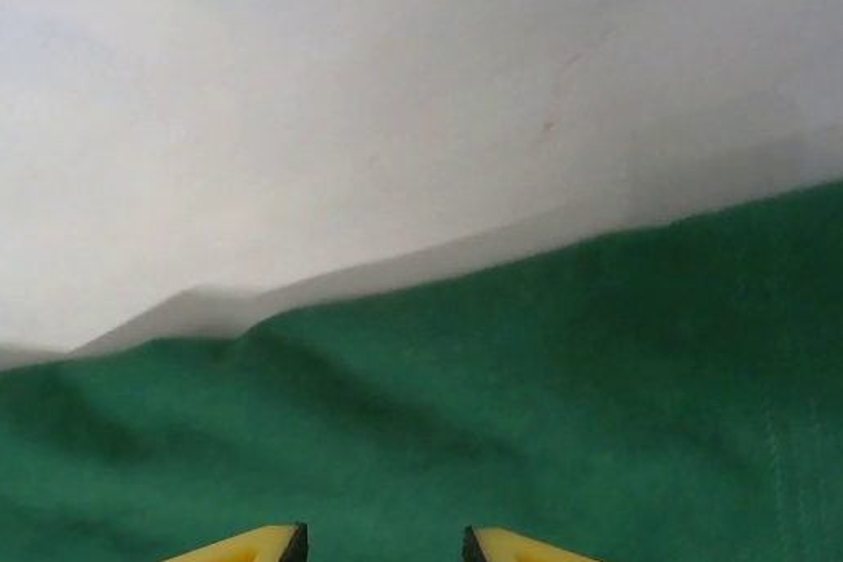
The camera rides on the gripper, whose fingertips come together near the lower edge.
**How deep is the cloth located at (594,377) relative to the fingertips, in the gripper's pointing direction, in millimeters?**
The gripper's remaining advance to be level with the cloth located at (594,377) is 38 mm.

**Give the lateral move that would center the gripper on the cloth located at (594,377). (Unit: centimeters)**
In the left-right direction, the cloth located at (594,377) is displaced from the claw by 4.0 cm to the right.

